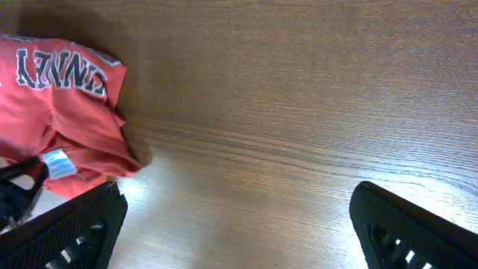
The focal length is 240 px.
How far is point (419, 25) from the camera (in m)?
0.212
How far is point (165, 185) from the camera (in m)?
0.346
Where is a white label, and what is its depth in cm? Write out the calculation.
Location: (62, 168)
Edge pixels: (54, 150), (64, 176)
Apparent span = sqrt((64 - 54)**2 + (176 - 150)**2) = 28 px
Real span ~ 4.1 cm
Distance = focal length * real span / apparent span = 240 * 4.1 / 28 = 35.1 cm
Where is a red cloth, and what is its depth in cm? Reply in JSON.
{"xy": [62, 79], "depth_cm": 29.6}
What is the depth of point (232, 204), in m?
0.321
